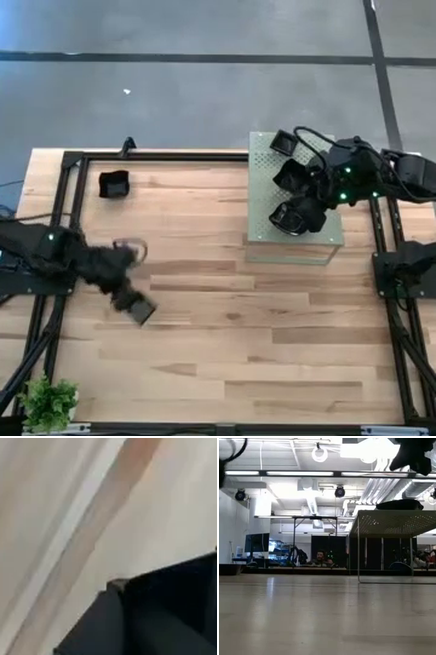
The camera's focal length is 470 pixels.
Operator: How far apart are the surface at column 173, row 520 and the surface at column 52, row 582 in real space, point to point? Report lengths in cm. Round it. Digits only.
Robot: 6
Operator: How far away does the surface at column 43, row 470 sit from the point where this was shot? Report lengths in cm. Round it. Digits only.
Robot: 16
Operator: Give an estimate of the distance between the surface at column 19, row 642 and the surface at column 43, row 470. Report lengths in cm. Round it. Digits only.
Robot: 6
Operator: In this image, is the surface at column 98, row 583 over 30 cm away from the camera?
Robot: No
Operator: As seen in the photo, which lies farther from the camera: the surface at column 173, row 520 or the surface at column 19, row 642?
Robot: surface at column 173, row 520
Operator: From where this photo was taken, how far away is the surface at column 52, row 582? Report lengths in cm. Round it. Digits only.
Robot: 18
